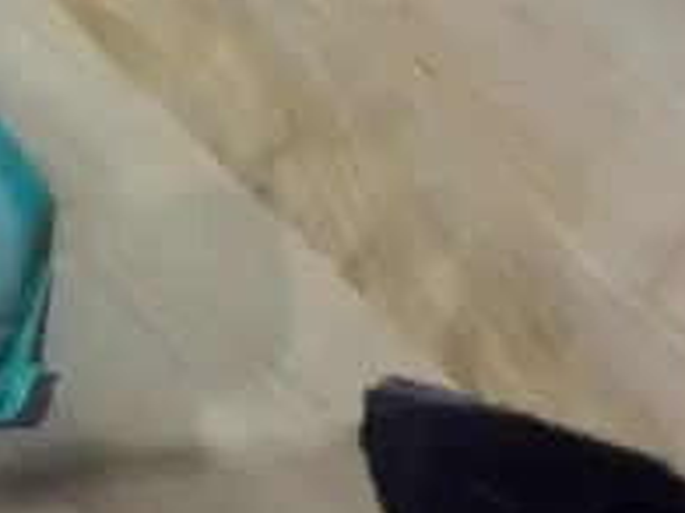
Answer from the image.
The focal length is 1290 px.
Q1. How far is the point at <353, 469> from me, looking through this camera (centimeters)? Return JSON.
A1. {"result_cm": 33.7}

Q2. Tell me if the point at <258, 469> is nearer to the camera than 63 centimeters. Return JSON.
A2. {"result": true}

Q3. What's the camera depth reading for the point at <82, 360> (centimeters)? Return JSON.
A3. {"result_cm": 32.4}

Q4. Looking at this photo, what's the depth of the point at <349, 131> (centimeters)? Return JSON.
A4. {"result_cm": 34.8}

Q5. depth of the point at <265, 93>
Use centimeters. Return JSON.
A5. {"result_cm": 34.4}

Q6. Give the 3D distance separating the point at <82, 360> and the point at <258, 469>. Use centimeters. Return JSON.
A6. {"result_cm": 5.3}

